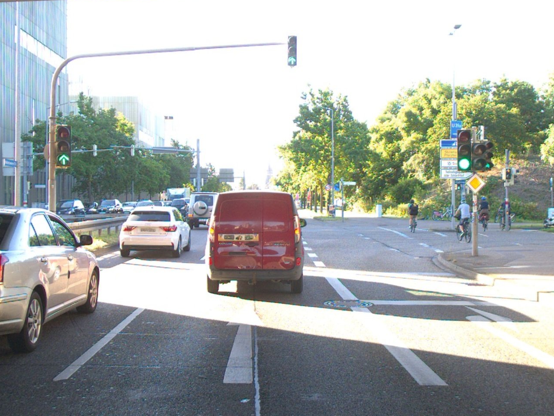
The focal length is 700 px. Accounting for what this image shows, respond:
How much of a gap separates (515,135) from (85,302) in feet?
202

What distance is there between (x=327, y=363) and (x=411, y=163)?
71.5 meters

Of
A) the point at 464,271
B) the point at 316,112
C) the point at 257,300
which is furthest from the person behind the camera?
the point at 316,112

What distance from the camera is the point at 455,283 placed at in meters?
14.4

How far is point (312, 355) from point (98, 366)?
219 cm

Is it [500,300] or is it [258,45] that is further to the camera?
[258,45]

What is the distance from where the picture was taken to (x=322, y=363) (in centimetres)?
699

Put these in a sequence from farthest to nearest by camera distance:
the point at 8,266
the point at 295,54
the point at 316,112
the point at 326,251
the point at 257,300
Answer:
the point at 316,112 > the point at 326,251 > the point at 295,54 > the point at 257,300 > the point at 8,266

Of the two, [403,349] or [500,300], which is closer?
[403,349]

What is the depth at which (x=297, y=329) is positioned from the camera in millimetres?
8889

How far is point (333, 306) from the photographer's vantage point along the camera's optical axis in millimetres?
10738

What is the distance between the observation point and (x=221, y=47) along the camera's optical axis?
66.1 ft

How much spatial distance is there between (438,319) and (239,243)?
147 inches

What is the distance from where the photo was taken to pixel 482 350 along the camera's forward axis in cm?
769

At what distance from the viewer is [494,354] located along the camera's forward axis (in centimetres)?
752

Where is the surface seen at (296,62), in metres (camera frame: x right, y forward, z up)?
(0.55, 20.04, 3.98)

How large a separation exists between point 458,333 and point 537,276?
20.8 feet

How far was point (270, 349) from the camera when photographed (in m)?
7.57

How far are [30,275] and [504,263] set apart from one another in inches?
501

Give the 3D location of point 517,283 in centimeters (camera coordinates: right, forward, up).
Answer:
(454, 1324, -135)

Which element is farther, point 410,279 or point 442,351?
point 410,279

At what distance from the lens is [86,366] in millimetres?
6665

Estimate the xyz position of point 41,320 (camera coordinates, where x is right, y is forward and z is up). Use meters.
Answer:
(-2.50, 7.43, -1.14)
